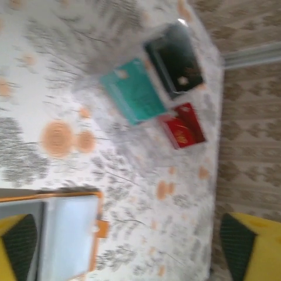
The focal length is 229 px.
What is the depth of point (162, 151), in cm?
45.1
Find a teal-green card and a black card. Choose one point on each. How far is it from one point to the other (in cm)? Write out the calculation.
Teal-green card: pixel (133, 90), depth ≈ 28.8 cm
Black card: pixel (174, 58), depth ≈ 28.6 cm
Difference across the image ≈ 6.6 cm
Depth difference = 28.8 - 28.6 = 0.2 cm
Total distance = √(difference across the image² + depth difference²) = √(6.6² + 0.2²) = 6.6 cm
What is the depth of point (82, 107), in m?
0.288
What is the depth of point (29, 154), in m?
0.233
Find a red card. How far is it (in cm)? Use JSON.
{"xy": [182, 126], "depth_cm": 34.5}
